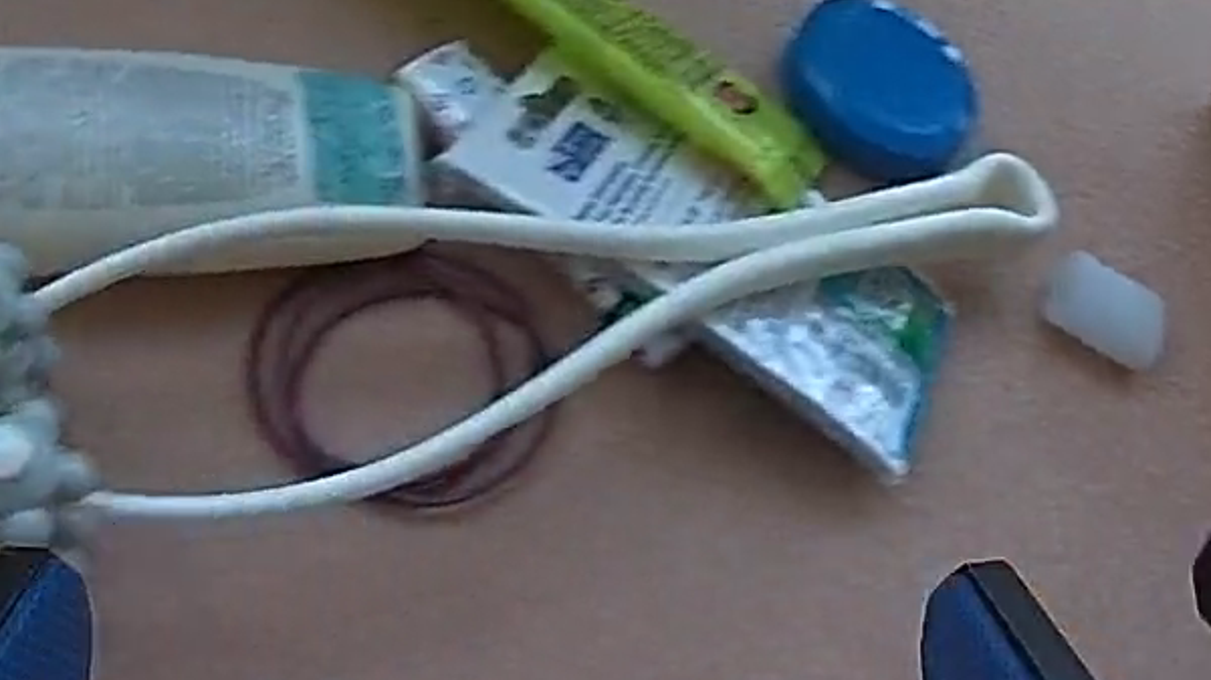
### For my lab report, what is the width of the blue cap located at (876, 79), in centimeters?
Approx. 4.9 cm.

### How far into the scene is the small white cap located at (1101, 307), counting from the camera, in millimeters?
Approx. 266 mm.

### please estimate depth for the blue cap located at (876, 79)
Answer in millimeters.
Approx. 283 mm.

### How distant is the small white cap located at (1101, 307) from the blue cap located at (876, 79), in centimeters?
Approx. 7.6 cm.

